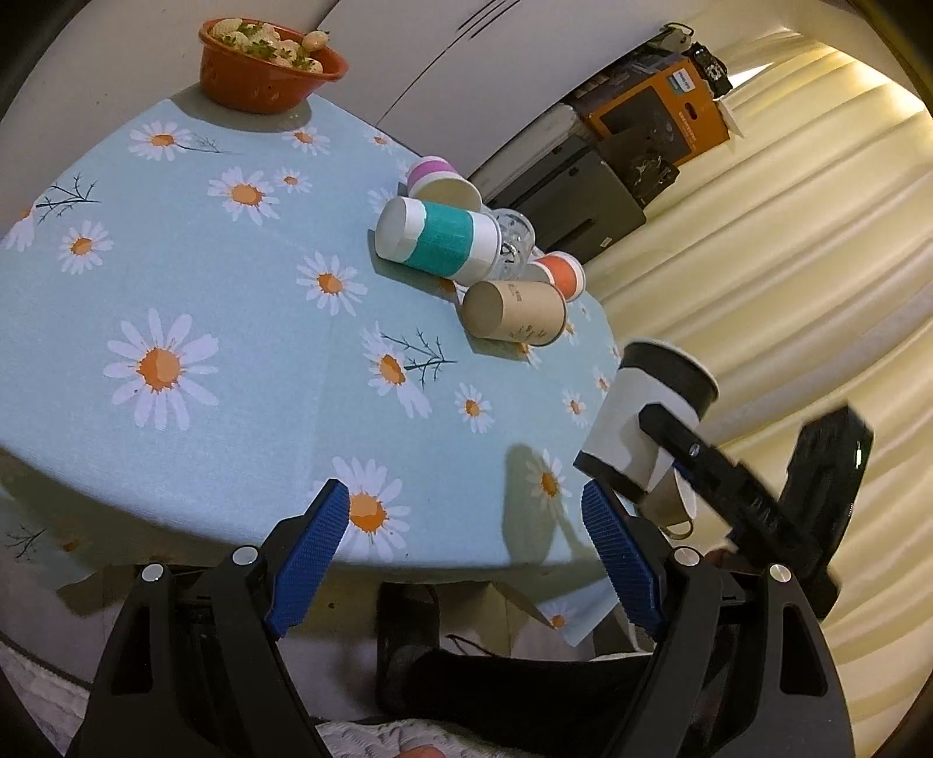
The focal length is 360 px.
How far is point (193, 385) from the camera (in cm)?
13.9
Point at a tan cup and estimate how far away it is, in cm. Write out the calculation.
Position in the image: (513, 311)
Opposite edges: (509, 341), (518, 280)
Apparent span = √((518 - 509)² + (341 - 280)²) = 62 px
Physical span ≈ 5.6 cm
Depth = focal length · physical span / apparent span = 360 · 5.6 / 62 = 32.5 cm
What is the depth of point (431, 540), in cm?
20.2
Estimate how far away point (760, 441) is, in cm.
72.5
